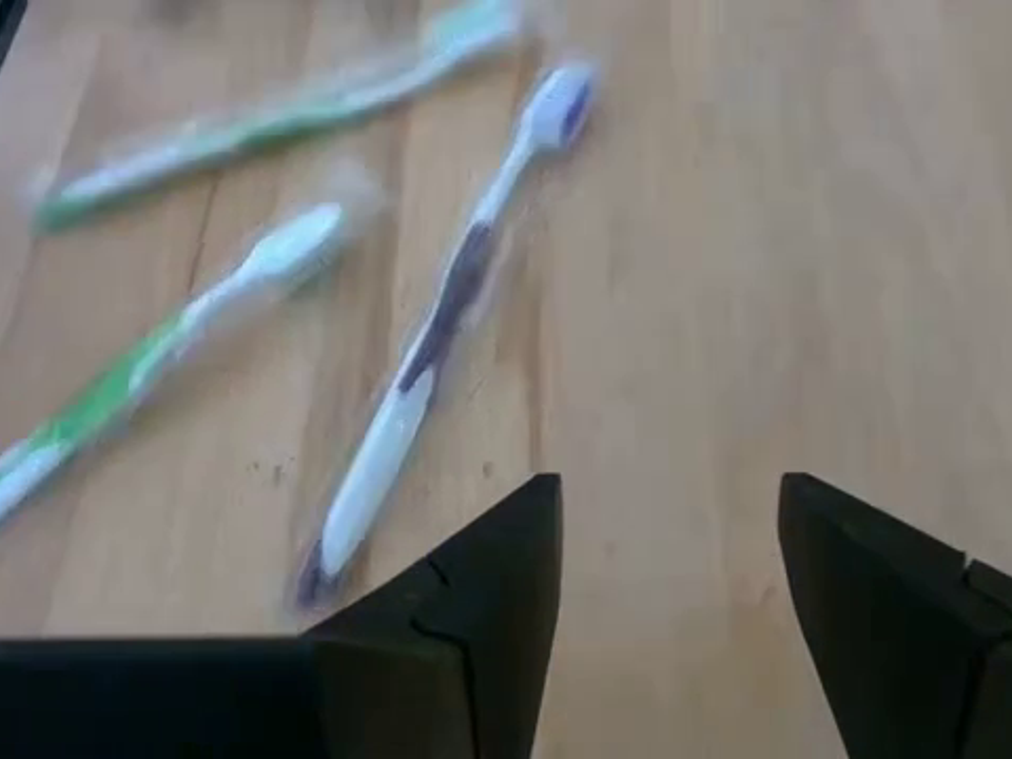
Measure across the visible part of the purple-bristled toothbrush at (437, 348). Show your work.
True size ≈ 18.2 cm
Endpoints: (310, 604), (579, 64)
Apparent size = √((579 - 310)² + (604 - 64)²) = 603 px
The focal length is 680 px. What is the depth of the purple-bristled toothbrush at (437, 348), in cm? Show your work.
Distance = focal length × true size / apparent size = 680 × 18.2 / 603 = 20.5 cm
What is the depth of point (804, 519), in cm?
9.4
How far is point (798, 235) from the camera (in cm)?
20.1
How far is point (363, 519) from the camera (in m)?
0.180
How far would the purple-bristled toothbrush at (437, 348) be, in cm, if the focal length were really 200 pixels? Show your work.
Distance = focal length × true size / apparent size = 200 × 18.2 / 603 = 6.0 cm
